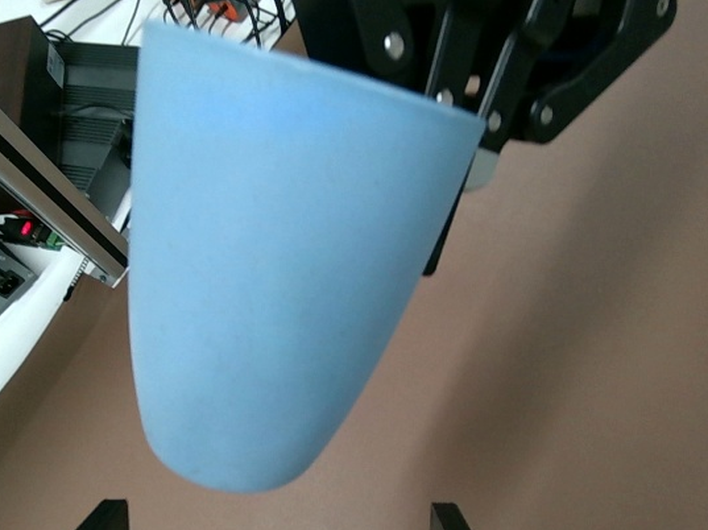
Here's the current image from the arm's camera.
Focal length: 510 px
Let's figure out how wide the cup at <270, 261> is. 7.7 cm
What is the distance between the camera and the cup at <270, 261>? 11.9 cm
